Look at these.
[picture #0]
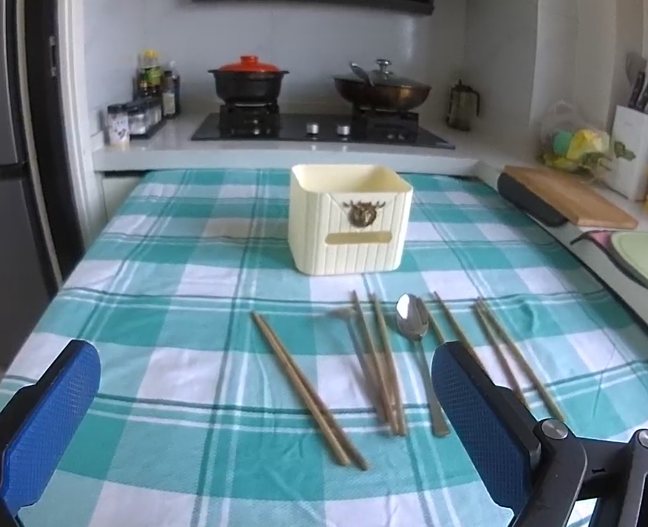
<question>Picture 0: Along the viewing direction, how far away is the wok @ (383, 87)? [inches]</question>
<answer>41.0</answer>
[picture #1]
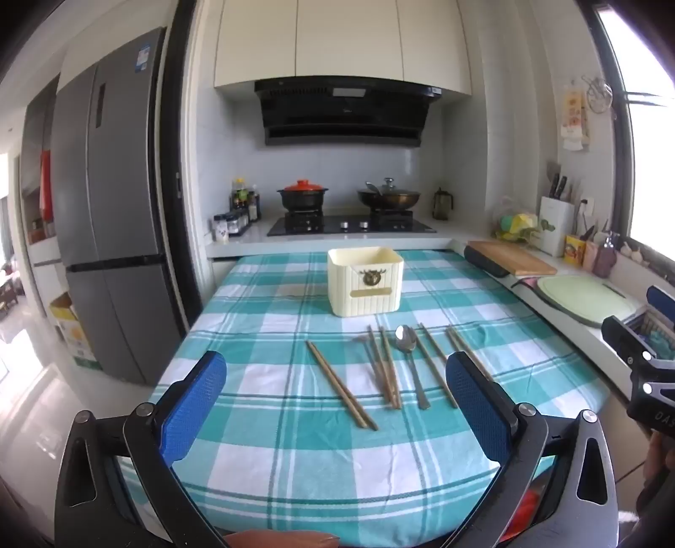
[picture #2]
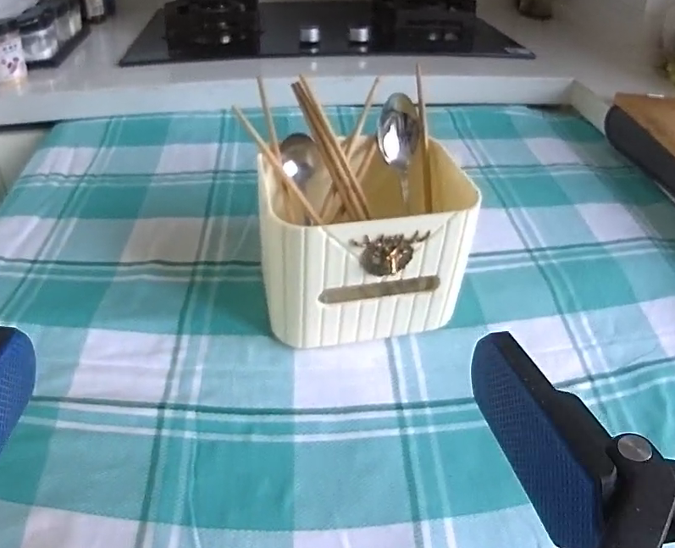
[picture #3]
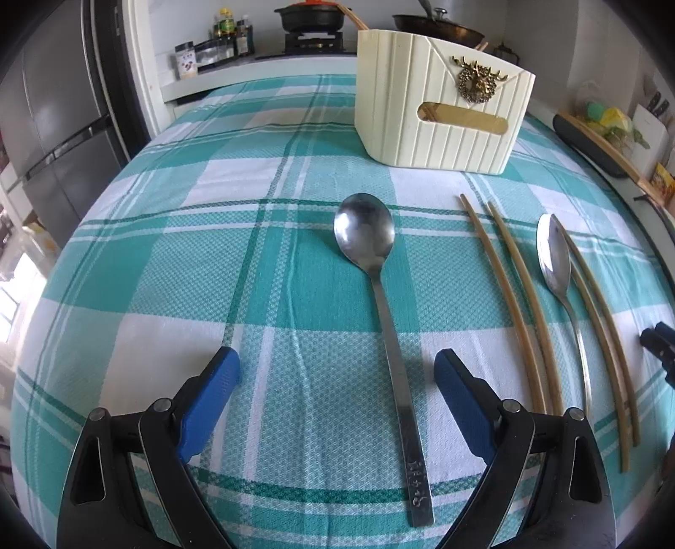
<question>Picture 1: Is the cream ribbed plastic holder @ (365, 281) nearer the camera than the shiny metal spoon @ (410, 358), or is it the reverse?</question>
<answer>shiny metal spoon</answer>
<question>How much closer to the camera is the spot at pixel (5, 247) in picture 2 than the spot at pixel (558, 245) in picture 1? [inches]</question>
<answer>12.5</answer>
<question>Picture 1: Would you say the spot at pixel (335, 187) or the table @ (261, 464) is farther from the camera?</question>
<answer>spot at pixel (335, 187)</answer>
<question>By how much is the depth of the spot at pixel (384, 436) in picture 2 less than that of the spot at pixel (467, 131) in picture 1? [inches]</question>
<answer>28.4</answer>
